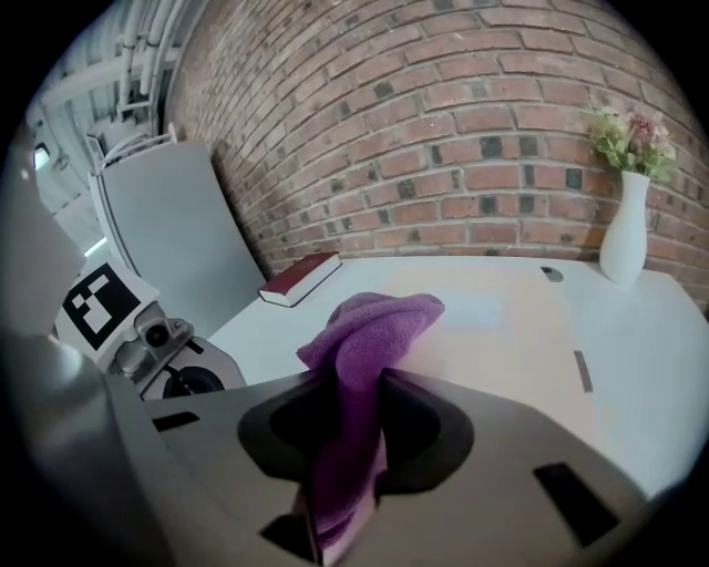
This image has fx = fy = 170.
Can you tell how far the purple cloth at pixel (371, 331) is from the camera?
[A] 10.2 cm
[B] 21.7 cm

A

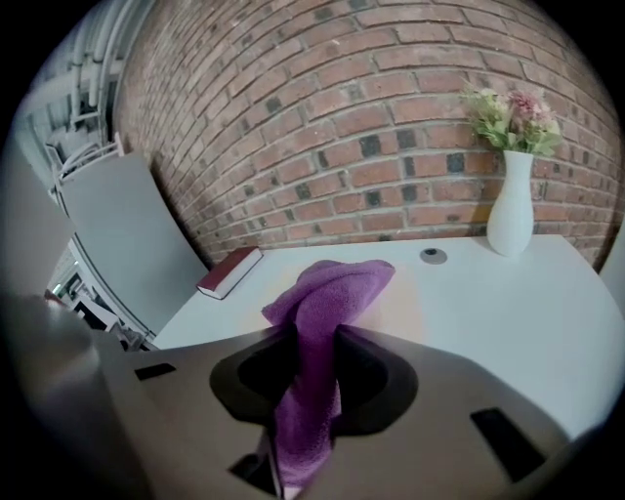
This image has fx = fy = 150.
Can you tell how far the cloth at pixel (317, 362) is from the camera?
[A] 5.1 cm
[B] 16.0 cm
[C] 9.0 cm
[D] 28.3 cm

C

